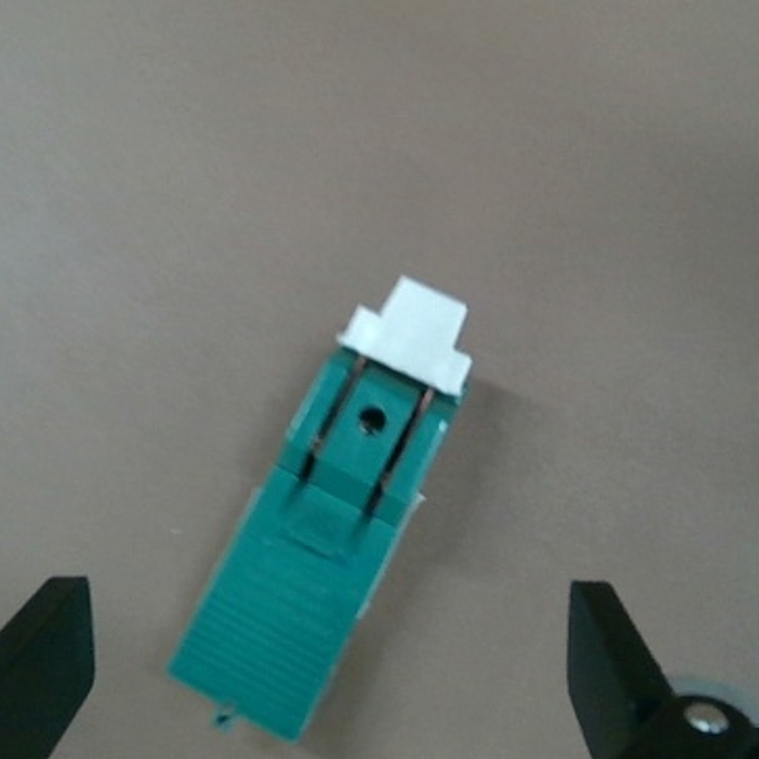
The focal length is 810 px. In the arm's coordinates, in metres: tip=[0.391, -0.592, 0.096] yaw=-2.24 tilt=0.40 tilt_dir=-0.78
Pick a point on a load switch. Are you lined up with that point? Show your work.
Load switch: pixel (335, 584)
Spot straight below the gripper: (336, 611)
Offset right in the image ~ 0.000 m
Offset up in the image ~ 0.008 m
Image right, in the arm's axes = (cos(yaw), sin(yaw)) = (cos(-2.24), sin(-2.24)) = (-0.620, -0.784)
Image up, in the arm's axes = (-sin(yaw), cos(yaw)) = (0.784, -0.620)
Move = offset right * image right + offset up * image up = 0.000 * (-0.620, -0.784) + 0.008 * (0.784, -0.620) = (0.006, -0.005) m
Target = tip + move = (0.391, -0.592) + (0.006, -0.005) = (0.397, -0.597) m
Distance to move = sqrt(0.006**2 + (-0.005)**2) = 0.008 m
Lined up (within 0.02 m)? 0.008 < 0.02, so yes
